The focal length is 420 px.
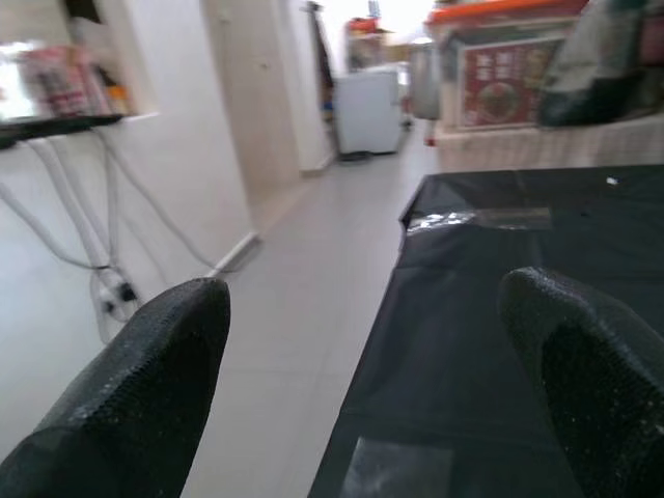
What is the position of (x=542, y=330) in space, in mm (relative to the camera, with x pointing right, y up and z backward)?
(41, -17, -82)

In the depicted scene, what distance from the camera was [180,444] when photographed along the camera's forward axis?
73 millimetres

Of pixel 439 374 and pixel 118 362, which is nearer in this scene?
pixel 118 362

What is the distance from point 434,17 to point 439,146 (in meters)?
0.298

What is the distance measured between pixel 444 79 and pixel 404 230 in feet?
1.852

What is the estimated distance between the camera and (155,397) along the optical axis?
66mm

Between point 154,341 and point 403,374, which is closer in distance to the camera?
point 154,341

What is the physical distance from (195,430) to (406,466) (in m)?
0.211

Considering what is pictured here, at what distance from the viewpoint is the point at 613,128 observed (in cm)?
89.0

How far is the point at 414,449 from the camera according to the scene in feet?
0.854

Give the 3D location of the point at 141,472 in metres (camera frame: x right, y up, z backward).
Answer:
(-0.028, -0.035, -0.064)

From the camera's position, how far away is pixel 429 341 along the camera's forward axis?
0.355 m

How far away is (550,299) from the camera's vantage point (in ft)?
0.263

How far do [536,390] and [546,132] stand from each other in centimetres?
102.1

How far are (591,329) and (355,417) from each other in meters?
0.249

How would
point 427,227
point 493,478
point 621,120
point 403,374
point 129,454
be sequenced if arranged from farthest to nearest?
point 621,120 → point 427,227 → point 403,374 → point 493,478 → point 129,454

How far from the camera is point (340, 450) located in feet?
0.883

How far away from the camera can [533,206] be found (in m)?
0.595

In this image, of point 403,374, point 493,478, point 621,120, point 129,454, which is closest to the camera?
point 129,454

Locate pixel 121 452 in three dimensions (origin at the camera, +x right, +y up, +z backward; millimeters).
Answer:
(-30, -30, -60)

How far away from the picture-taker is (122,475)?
60mm

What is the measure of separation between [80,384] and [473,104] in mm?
1056
